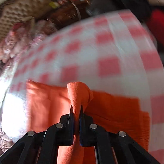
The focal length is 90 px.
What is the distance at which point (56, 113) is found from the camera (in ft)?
0.714

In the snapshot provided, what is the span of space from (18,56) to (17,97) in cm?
105.3

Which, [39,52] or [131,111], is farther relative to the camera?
[39,52]

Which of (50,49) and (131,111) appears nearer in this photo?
(131,111)

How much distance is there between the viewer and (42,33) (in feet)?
3.155

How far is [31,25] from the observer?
3.440 feet

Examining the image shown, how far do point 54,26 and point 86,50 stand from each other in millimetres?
1003

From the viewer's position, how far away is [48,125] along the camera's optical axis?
0.215 metres

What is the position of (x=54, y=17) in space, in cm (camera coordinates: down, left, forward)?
(-75.1, 30.1, 82.4)

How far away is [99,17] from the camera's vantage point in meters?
0.324

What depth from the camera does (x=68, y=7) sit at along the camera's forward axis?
71.3 centimetres

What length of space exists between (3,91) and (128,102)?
1419 millimetres

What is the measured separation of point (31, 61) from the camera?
17.47 inches

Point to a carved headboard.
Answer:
(24, 12)

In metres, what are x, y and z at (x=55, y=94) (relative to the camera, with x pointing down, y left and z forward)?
(0.033, 0.069, 0.237)

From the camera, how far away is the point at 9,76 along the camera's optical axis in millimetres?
982

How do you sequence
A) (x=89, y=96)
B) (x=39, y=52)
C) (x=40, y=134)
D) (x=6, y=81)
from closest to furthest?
(x=40, y=134) < (x=89, y=96) < (x=39, y=52) < (x=6, y=81)

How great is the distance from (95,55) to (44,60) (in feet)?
0.782
